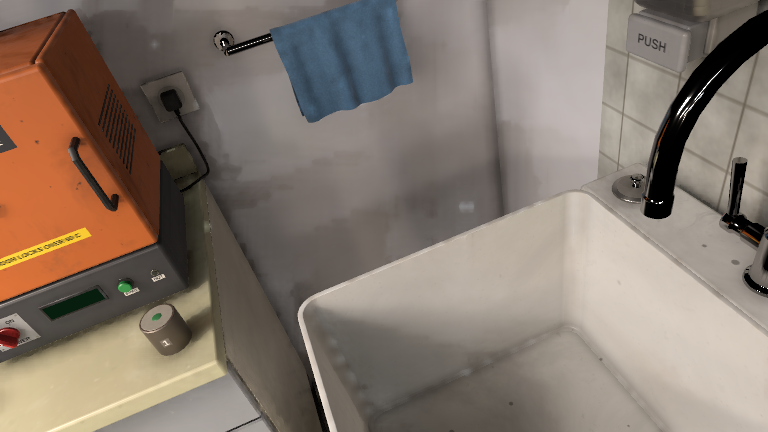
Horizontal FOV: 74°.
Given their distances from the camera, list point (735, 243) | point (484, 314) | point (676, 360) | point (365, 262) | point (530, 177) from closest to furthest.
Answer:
point (735, 243), point (676, 360), point (484, 314), point (530, 177), point (365, 262)

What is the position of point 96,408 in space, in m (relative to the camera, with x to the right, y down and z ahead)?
(-0.384, 0.257, 0.678)

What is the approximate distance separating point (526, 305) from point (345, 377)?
1.134 feet

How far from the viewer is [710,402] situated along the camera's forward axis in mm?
682

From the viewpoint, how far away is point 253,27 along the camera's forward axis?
1006 millimetres

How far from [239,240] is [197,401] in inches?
22.10

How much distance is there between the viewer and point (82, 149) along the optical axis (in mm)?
637

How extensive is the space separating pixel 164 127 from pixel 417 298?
644mm

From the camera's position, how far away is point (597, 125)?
0.924 m

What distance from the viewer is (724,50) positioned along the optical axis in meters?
0.375

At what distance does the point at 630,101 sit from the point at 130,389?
860 mm

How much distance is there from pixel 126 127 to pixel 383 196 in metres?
0.676

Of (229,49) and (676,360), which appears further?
(229,49)

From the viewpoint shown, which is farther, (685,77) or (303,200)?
(303,200)

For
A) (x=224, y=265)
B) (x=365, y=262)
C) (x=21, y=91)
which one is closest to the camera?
(x=21, y=91)

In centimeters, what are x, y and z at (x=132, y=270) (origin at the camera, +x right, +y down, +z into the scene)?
(-37.5, 8.1, 75.7)

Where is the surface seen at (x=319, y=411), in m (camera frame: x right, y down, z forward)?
(-0.194, 0.589, 1.533)

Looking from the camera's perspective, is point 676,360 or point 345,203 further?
point 345,203

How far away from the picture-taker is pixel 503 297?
0.885 m

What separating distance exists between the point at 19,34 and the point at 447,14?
795 millimetres

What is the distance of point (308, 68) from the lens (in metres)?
1.003

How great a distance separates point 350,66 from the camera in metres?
1.031

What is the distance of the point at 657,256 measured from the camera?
2.252 ft
